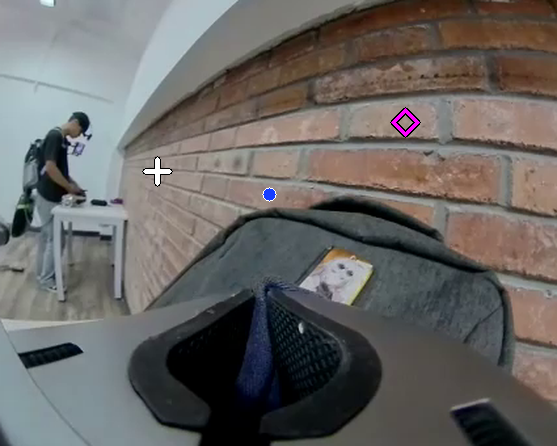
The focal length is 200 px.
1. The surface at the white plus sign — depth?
31.9 inches or so.
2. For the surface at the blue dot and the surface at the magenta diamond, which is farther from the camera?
The surface at the blue dot is more distant.
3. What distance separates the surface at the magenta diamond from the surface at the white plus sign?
My estimate is 37.7 inches.
